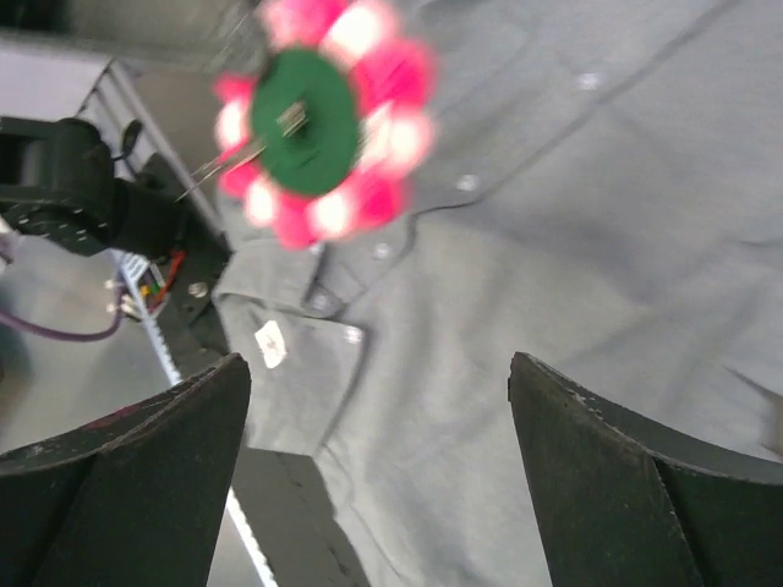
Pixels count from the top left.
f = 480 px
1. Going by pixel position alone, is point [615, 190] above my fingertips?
Yes.
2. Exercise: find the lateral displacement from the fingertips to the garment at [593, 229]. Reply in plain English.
Taken left-right from the claw, the garment is located 5 inches right.
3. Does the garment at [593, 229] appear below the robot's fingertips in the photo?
No.
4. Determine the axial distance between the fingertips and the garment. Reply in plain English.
Depth-wise, along the approach, the garment lies in front of the fingers by 5 inches.
